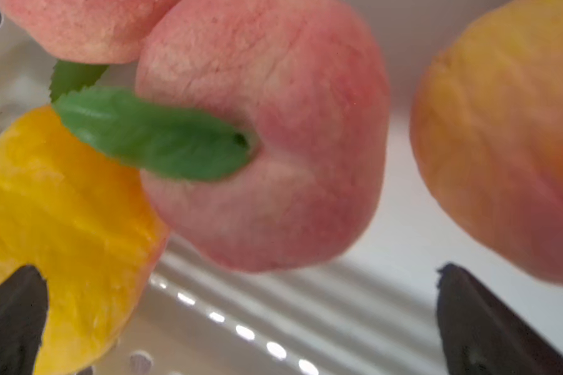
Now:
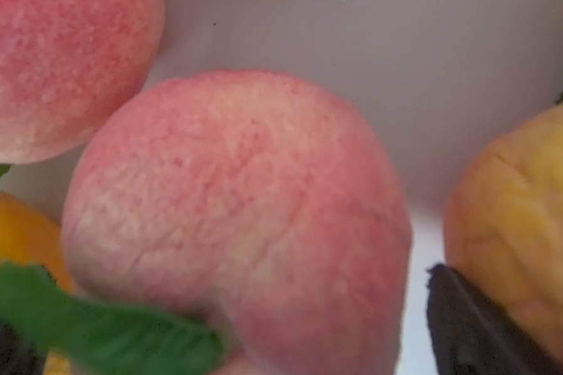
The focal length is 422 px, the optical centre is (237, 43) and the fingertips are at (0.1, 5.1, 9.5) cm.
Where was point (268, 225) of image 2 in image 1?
[275, 50]
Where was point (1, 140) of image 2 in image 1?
[91, 30]
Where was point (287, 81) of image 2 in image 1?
out of view
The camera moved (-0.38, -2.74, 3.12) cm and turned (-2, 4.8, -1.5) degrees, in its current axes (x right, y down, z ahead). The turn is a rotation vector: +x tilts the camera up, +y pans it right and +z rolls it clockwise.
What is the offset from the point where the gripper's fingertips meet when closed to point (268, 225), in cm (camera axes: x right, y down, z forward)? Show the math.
In image 1: (275, 50)
Lens distortion: small
Corrected for the turn = (275, 50) rotated by (2, -4.8, 1.5) degrees = (240, 36)
Parallax in y = 36 - 225 = -189 px
Pixels from centre = 36 - 43 = -7 px
Depth = (focal length · move down - pixels from centre · move ahead) / parallax = (422 · (-2.74) - (-7) · 3.12) / (-189) = (-1156.28 - (-21.84)) / (-189) = -1134.44 / (-189) = 6.0 cm
Right of the camera ≈ 0.4 cm
Down from the camera ≈ 2.4 cm
Offset = (right, down, depth) - fingertips = (0.4, 2.4, 6.0) - (0.1, 5.1, 9.5) = (0.3, -2.7, -3.5) cm
Would closing now pinch that exact spot? no
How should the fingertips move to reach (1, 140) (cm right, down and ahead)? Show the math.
In image 1: (91, 30)
Lens distortion: small
Corrected for the turn = (91, 30) rotated by (2, -4.8, 1.5) degrees = (50, 10)
Parallax in y = 10 - 140 = -130 px
Pixels from centre = 10 - 43 = -33 px
Depth = (focal length · move down - pixels from centre · move ahead) / parallax = (422 · (-2.74) - (-33) · 3.12) / (-130) = (-1156.28 - (-102.96)) / (-130) = -1053.32 / (-130) = 8.1 cm
Right of the camera ≈ -4.6 cm
Down from the camera ≈ 1.7 cm
Offset = (right, down, depth) - fingertips = (-4.6, 1.7, 8.1) - (0.1, 5.1, 9.5) = (-4.7, -3.4, -1.4) cm
Would closing now pinch that exact spot? no
